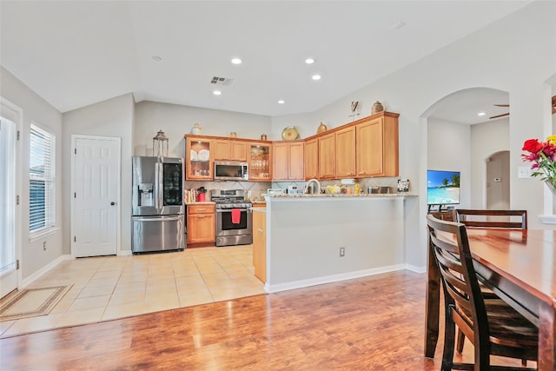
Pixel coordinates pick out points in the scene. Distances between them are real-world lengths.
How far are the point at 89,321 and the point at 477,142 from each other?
26.3 ft

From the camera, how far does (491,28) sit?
3.17 m

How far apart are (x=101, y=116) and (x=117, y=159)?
2.52ft

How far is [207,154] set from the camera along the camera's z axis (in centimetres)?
619

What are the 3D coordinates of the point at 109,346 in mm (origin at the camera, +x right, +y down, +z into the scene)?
(-1247, 1186, 2098)

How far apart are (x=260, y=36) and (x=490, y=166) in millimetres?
7108

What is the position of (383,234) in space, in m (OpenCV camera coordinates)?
(1.48, 0.68, 4.00)

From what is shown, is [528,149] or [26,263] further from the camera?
[26,263]

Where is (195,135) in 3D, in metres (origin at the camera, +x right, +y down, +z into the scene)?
(-1.77, -1.06, 6.07)

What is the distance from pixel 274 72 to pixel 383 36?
1.72 metres

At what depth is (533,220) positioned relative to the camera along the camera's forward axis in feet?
9.16

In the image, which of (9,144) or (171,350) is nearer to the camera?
(171,350)

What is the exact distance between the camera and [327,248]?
358 centimetres

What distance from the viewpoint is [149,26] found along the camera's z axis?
3.21m

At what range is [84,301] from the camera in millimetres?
2951

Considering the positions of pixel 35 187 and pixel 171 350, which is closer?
pixel 171 350

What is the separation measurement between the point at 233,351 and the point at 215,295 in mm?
1121

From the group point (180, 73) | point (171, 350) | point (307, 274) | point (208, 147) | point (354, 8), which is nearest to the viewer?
point (171, 350)

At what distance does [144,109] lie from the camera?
19.6ft

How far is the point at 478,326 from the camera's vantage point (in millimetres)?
1152

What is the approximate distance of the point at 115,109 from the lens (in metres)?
5.03

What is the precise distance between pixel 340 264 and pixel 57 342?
2908 mm

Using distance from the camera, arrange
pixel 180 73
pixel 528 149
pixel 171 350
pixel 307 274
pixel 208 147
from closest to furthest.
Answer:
1. pixel 528 149
2. pixel 171 350
3. pixel 307 274
4. pixel 180 73
5. pixel 208 147
